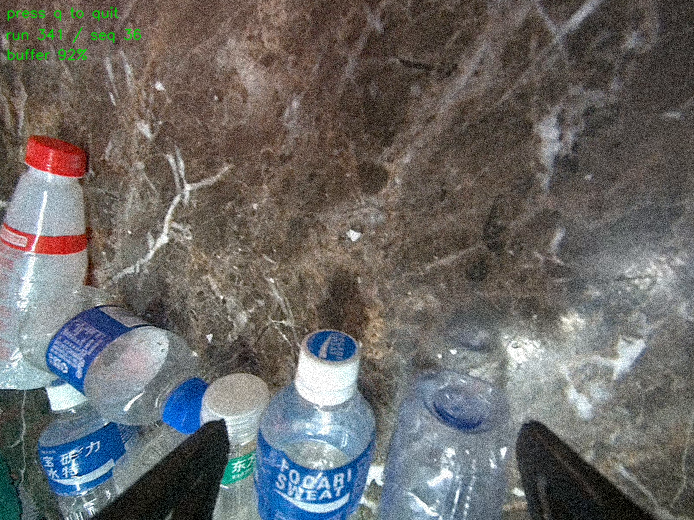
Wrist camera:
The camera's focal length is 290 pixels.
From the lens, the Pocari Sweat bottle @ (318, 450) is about 14 centimeters away.
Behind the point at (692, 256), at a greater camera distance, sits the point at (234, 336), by 12 centimeters.
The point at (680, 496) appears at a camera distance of 11 centimeters.
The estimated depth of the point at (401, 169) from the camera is 14 centimeters.
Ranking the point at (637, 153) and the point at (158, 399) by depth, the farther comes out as the point at (158, 399).
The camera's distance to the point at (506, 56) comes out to 11 centimeters.
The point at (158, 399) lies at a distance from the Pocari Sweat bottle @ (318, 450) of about 13 centimeters.
